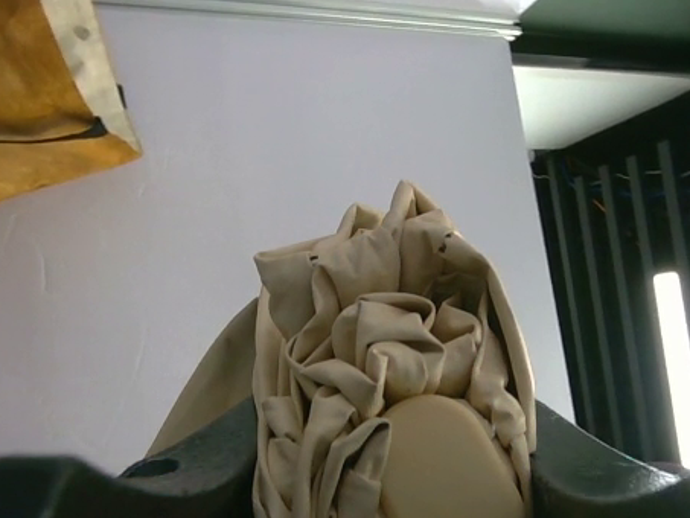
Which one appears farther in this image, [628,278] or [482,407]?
[628,278]

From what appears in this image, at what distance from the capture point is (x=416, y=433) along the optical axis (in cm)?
8.3

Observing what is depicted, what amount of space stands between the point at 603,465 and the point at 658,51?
1859 mm

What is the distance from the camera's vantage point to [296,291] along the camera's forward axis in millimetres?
105

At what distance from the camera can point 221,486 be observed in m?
0.067

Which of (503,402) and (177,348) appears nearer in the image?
(503,402)

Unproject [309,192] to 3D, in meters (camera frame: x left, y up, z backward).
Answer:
(0.050, 0.096, -0.887)

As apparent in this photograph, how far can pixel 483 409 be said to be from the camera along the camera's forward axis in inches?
3.40

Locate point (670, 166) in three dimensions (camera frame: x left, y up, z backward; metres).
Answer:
(-1.138, 0.323, -1.993)

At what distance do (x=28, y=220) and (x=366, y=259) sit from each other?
2.527 ft

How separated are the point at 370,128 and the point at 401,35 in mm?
175

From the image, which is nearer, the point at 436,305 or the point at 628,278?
the point at 436,305

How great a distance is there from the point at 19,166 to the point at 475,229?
63.6 cm

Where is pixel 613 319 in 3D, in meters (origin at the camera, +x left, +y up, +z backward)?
(-1.086, -0.244, -2.322)

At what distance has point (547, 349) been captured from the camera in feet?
3.181

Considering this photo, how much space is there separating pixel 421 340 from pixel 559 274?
2676 millimetres

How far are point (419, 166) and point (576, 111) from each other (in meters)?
1.252

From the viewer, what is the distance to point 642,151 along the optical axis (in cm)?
210.3

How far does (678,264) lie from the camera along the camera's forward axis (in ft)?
6.564

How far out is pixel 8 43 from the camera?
1.725ft

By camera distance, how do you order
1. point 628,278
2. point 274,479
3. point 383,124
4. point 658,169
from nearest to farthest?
1. point 274,479
2. point 383,124
3. point 658,169
4. point 628,278

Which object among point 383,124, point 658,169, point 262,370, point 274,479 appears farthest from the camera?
point 658,169

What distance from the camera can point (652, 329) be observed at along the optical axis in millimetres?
2136
